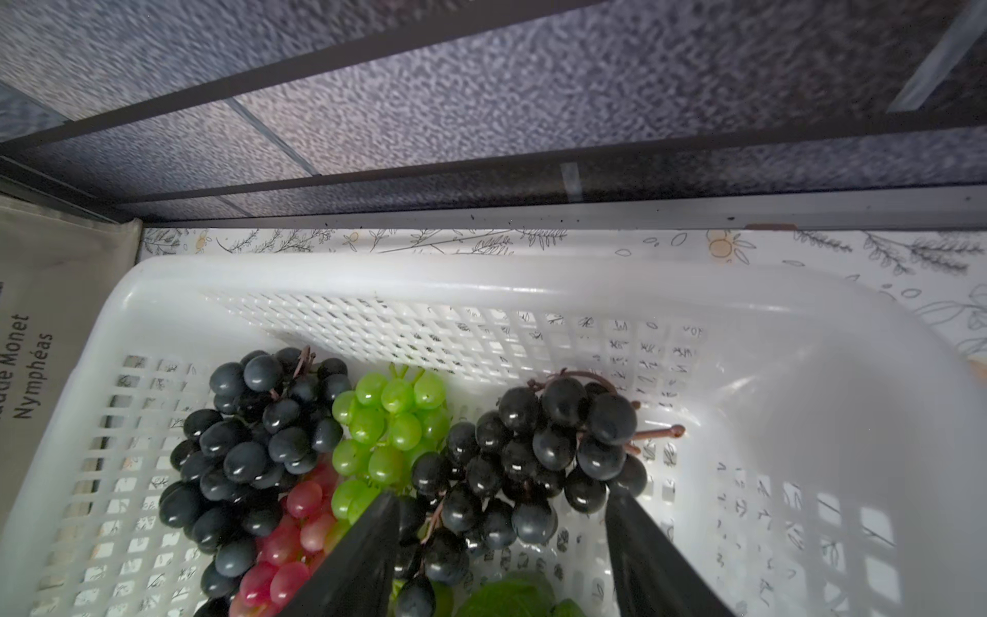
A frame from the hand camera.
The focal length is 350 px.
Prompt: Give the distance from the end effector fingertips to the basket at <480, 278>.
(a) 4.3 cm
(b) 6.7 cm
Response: b

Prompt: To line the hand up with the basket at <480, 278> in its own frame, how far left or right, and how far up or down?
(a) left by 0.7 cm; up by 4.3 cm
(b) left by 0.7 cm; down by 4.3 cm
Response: a

